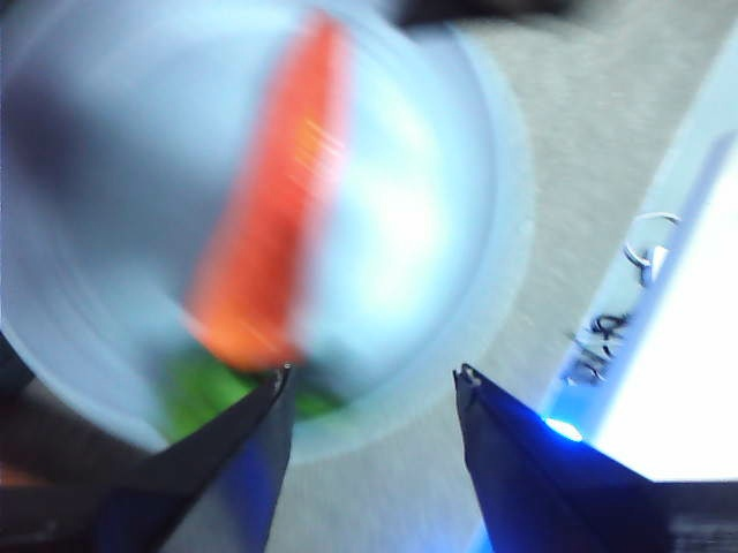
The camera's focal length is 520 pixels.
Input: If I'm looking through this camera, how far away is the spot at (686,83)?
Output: Close to 12.4 in.
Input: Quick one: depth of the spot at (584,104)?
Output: 11.7 in, roughly.
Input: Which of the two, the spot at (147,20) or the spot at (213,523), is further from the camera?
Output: The spot at (147,20).
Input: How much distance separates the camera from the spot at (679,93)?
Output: About 12.3 in.
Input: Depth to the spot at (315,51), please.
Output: Depth: 7.9 in.
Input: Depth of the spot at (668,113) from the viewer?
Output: The spot at (668,113) sits about 12.2 in away.
